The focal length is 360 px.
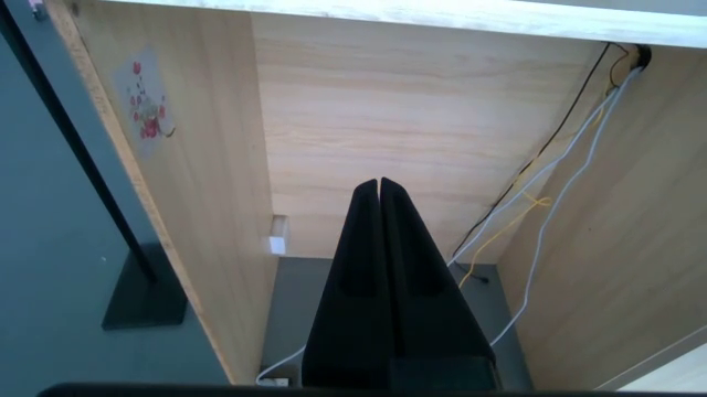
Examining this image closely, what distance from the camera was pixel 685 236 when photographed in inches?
23.82

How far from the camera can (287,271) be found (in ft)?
3.70

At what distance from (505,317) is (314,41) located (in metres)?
0.91

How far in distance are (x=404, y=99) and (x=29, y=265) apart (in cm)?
108.5

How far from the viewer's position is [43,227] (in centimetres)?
108.5

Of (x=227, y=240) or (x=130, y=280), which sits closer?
(x=227, y=240)

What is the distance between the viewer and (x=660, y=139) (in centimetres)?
65.3

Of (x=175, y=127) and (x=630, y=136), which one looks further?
(x=630, y=136)

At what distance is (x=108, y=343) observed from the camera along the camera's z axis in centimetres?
91.7

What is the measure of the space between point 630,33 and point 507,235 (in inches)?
37.14

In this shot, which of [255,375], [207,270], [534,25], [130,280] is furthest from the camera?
[130,280]

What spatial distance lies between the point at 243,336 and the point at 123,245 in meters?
0.57

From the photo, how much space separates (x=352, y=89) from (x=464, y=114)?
0.822ft

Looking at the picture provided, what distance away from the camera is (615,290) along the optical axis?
726mm

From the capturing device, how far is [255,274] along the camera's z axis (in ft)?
2.74

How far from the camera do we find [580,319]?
81.4 centimetres

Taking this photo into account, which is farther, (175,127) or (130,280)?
(130,280)

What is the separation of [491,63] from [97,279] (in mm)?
1109

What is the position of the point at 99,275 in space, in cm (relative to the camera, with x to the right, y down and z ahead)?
(-69.0, 18.3, 101.6)

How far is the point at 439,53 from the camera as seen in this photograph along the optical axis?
715 millimetres

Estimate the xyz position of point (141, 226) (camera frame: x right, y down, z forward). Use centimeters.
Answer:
(-63.9, 5.7, 112.7)

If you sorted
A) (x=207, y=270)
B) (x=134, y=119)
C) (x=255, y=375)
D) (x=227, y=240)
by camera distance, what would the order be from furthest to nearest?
(x=255, y=375) → (x=227, y=240) → (x=207, y=270) → (x=134, y=119)

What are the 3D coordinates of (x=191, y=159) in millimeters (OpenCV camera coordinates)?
(-187, -56, 432)
